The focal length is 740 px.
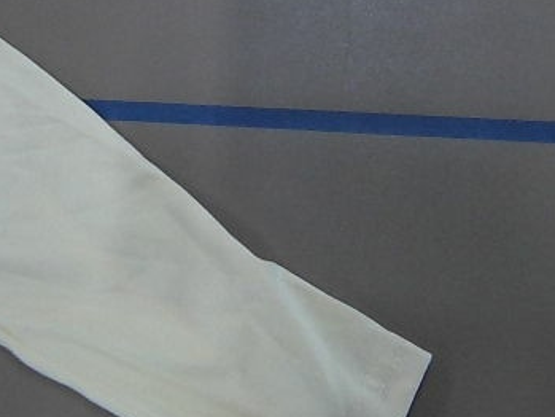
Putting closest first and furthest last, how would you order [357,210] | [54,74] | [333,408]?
1. [333,408]
2. [357,210]
3. [54,74]

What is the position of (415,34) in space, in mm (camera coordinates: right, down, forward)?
(65, -82, 347)

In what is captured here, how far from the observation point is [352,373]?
1.029ft

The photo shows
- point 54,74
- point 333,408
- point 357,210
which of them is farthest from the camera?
point 54,74

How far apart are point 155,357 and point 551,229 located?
181 mm

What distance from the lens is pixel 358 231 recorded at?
1.089ft

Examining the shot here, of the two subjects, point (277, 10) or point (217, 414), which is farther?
point (277, 10)

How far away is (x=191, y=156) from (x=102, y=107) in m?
0.051

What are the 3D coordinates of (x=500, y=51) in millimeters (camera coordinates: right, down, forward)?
(103, -73, 343)

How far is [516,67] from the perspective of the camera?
341 millimetres

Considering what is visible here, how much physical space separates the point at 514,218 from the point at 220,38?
15.9cm

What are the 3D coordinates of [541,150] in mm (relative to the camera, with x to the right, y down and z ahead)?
(117, -26, 333)

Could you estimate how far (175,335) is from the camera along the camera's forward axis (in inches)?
12.89

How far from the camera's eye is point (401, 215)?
33.2 centimetres

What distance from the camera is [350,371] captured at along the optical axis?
314 mm

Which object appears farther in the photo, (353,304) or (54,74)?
(54,74)

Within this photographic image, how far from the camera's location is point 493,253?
0.326m

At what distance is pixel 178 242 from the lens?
0.335 m

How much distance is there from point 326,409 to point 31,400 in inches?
5.13

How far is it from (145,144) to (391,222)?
0.120 meters

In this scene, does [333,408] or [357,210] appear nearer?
[333,408]

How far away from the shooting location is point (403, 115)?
1.115ft

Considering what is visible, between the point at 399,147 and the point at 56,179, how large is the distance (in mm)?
161
